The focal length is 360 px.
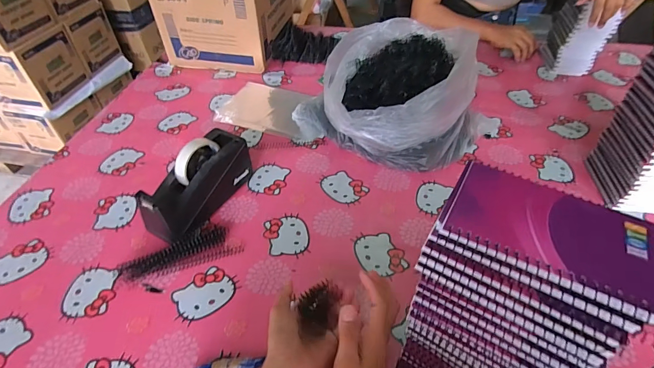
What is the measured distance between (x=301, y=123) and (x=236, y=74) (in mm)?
307

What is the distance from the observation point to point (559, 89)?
917 mm

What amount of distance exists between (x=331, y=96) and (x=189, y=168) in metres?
0.301

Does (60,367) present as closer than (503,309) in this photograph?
No

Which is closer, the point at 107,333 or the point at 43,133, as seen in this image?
the point at 107,333

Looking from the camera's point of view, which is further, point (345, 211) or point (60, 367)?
point (345, 211)

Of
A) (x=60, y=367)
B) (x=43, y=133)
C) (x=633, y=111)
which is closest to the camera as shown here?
(x=60, y=367)

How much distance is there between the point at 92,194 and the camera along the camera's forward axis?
0.681m

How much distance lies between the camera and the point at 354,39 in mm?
809

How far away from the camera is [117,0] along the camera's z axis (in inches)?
85.45

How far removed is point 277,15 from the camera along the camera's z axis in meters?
1.024

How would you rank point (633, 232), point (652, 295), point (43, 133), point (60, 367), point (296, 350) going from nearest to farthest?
1. point (652, 295)
2. point (633, 232)
3. point (296, 350)
4. point (60, 367)
5. point (43, 133)

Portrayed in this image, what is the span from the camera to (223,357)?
1.516 feet

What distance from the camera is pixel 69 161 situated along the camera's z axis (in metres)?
0.747

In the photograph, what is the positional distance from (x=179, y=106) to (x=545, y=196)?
0.852m

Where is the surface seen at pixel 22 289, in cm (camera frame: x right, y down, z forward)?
(-46.3, 16.0, 53.9)

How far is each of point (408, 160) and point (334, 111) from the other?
0.171m

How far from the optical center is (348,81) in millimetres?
728

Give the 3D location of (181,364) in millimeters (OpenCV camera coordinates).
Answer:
(-188, 233, 458)

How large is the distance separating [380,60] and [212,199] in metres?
0.436

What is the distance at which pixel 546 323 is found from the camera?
0.772ft

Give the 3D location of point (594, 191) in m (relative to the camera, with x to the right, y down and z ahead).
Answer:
(0.499, 0.015, 0.662)

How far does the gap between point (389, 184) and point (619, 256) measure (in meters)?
0.456
